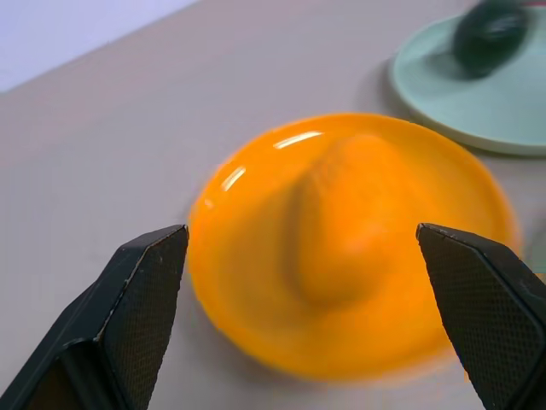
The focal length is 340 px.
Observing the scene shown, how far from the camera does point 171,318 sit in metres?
0.086

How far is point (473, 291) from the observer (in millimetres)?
75

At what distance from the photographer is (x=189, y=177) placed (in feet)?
0.921

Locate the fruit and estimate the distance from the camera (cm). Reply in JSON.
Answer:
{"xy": [358, 213], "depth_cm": 16.5}

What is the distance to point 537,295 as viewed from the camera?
61 mm

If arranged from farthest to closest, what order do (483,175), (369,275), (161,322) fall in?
(483,175) → (369,275) → (161,322)

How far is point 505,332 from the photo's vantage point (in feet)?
0.210

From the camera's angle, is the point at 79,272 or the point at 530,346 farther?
the point at 79,272

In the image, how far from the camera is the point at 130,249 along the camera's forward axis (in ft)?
0.244

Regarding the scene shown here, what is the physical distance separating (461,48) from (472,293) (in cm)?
26.3

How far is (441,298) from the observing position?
0.089 m

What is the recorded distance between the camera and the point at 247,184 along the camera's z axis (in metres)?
0.257

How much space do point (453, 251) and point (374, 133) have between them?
0.622ft

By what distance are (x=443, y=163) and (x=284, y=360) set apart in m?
0.161

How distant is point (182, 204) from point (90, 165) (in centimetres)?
12.9

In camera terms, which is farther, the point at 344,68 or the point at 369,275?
the point at 344,68

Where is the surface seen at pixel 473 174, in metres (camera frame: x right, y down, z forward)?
(0.126, -0.020, 0.209)

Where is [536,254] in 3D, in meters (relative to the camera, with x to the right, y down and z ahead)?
(0.144, 0.026, 0.181)
